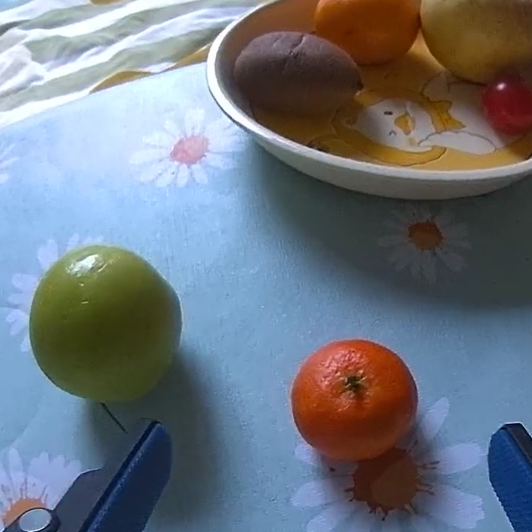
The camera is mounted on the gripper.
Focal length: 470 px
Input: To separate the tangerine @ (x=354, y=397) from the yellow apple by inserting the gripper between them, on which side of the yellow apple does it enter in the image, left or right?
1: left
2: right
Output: 1
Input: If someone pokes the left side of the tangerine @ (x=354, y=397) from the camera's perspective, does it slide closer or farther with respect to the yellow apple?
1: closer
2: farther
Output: 1
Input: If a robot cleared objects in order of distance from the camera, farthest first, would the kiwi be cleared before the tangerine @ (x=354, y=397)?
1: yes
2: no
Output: 1
